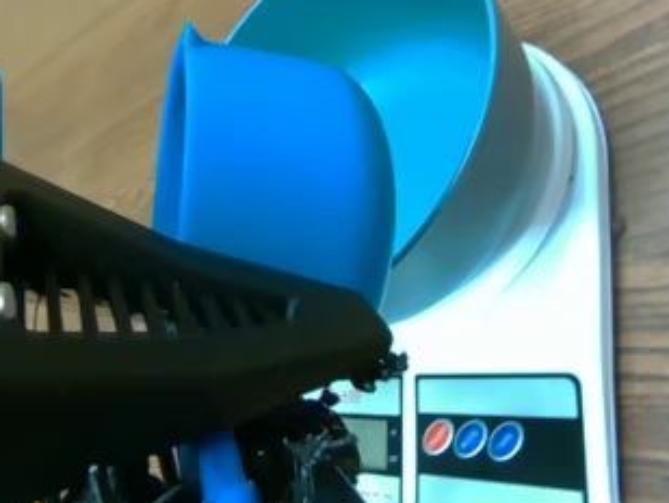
So how far away from us is the spot at pixel (x=421, y=369) in this picture? I need it in inches. Number only.
Answer: 11.8
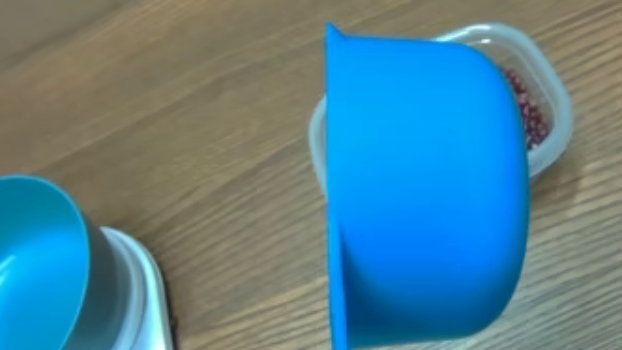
So how far away from us is the spot at pixel (x=117, y=171) in this picture? I need it in inches. Number only.
Answer: 21.5
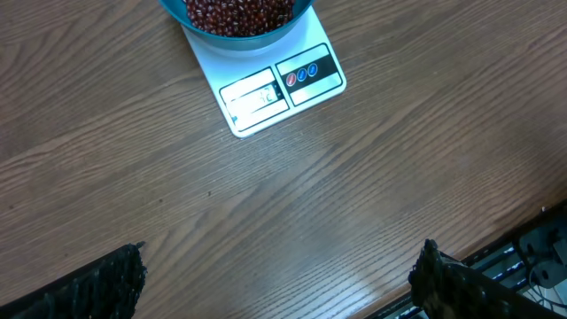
So how far away from us is the spot at pixel (x=337, y=232) in this picture? I need it in inches. Number only.
Answer: 13.9
